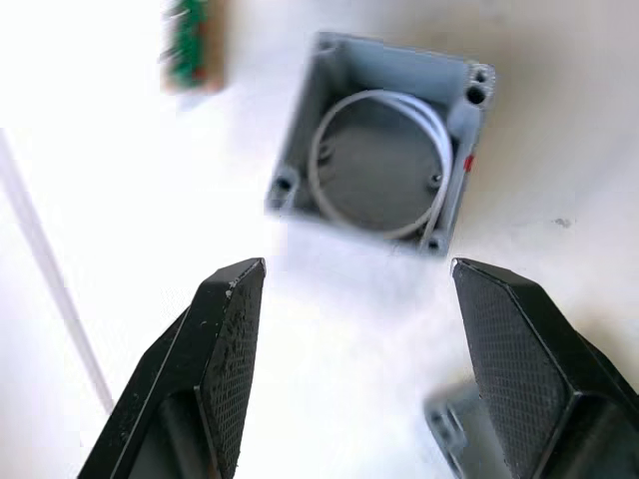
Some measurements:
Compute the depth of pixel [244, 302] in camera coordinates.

7.9cm

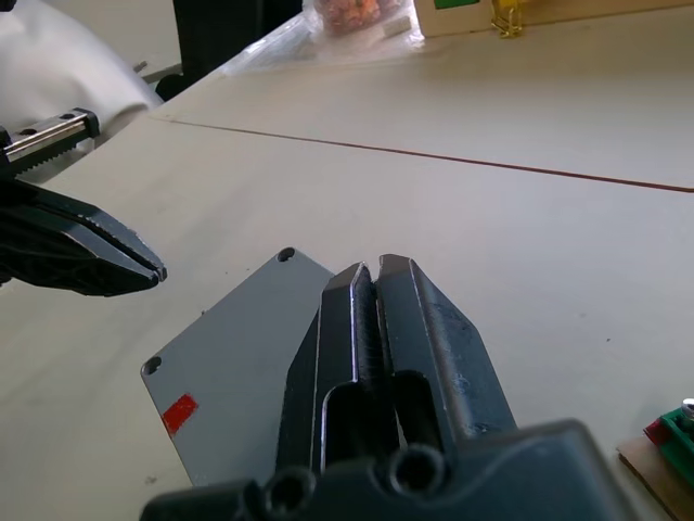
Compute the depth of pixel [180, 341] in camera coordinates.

13.8cm

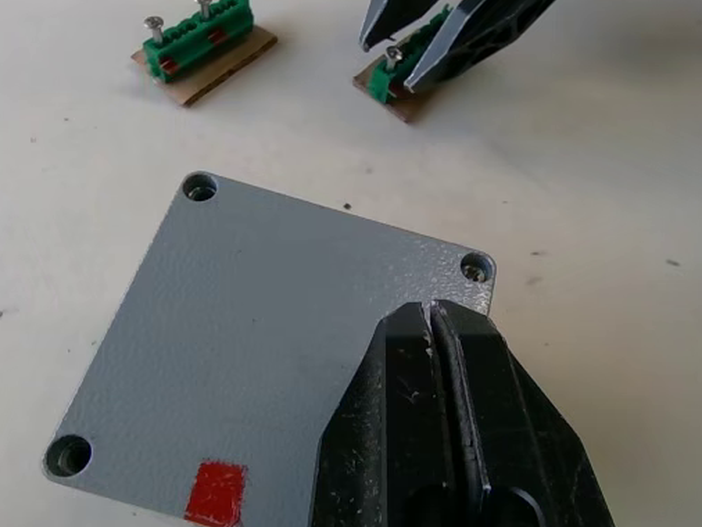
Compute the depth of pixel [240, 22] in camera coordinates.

21.6cm

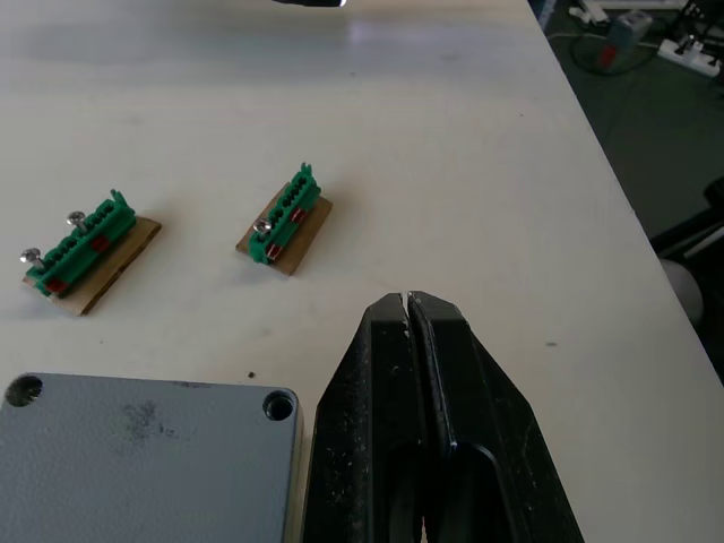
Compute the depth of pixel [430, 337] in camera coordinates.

7.5cm

